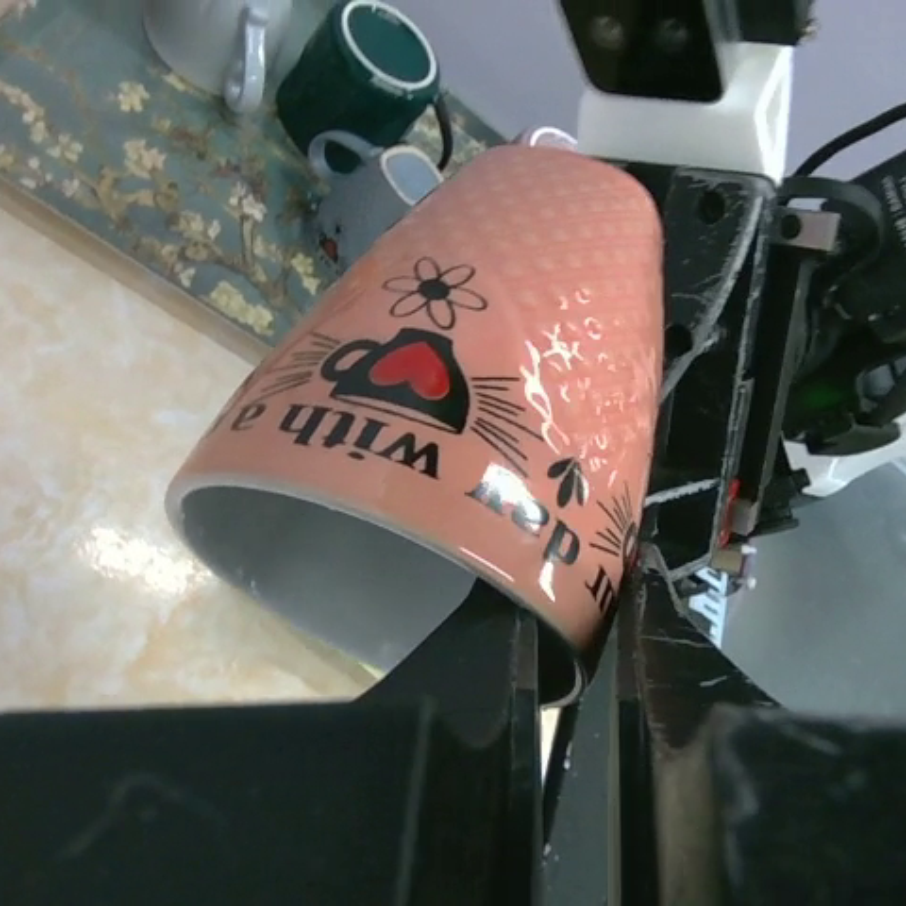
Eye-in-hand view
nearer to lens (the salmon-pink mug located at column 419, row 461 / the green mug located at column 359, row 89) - The salmon-pink mug
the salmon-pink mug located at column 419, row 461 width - 6.1 centimetres
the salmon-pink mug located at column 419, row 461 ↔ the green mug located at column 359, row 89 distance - 49.2 centimetres
